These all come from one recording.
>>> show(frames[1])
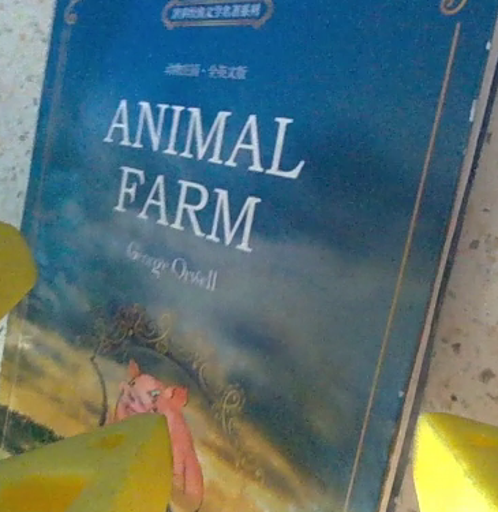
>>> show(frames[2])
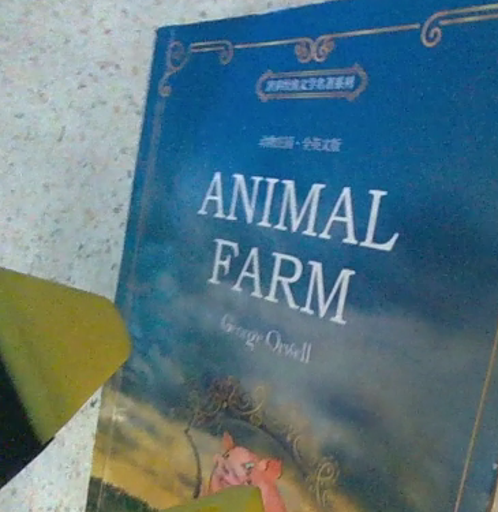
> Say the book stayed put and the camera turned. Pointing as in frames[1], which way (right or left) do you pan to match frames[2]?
Left.
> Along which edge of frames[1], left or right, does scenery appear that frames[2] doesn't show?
Right.
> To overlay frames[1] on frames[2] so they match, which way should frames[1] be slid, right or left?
Right.
